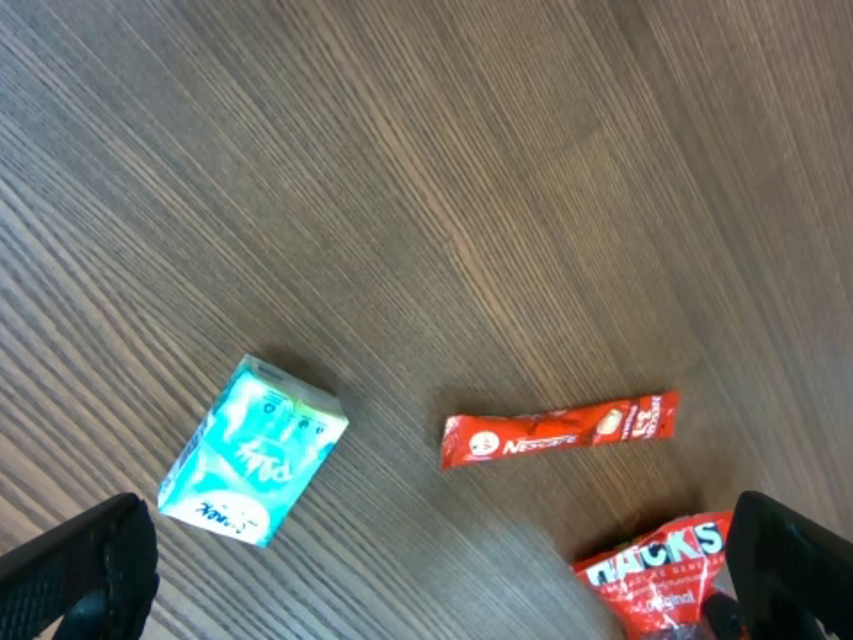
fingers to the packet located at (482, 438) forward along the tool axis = 0.171 m.
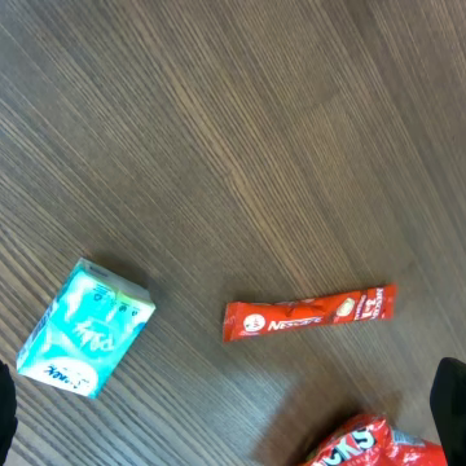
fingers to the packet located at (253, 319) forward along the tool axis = 0.171 m.
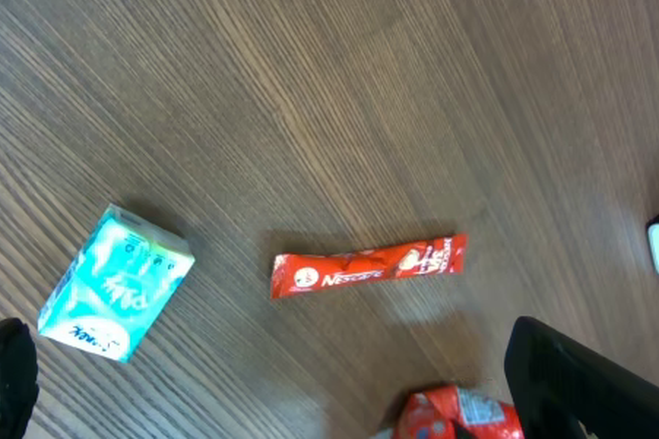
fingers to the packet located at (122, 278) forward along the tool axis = 0.125 m.
